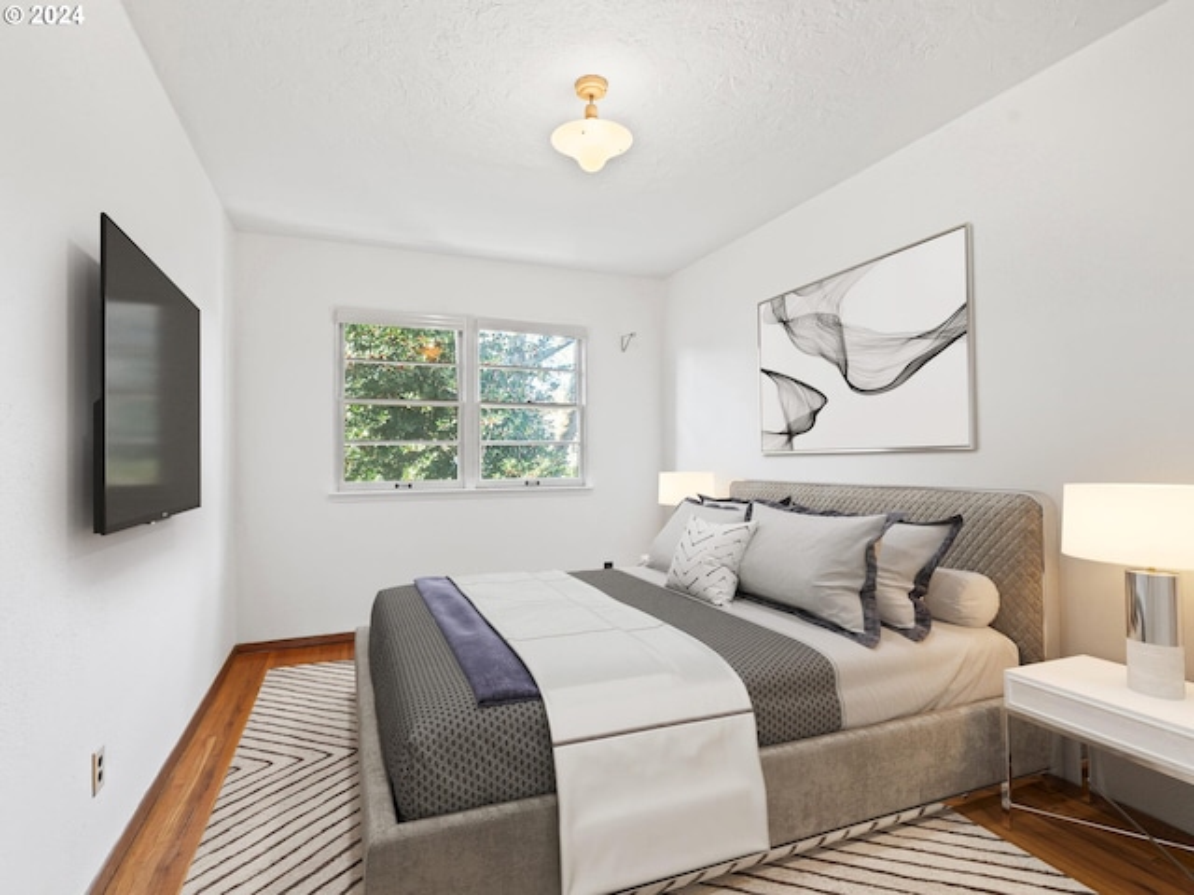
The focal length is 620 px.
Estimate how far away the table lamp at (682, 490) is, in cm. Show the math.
Opposite edges: (658, 489), (715, 489)
True span ≈ 39.7 cm
Span in pixels = 715 - 658 = 57 px
Depth = focal length × true span / span in pixels = 620 × 39.7 / 57 = 431.8 cm
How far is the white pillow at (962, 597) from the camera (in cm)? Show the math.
Opposite edges: (924, 598), (1000, 598)
True span ≈ 29.2 cm
Span in pixels = 1000 - 924 = 76 px
Depth = focal length × true span / span in pixels = 620 × 29.2 / 76 = 238.2 cm
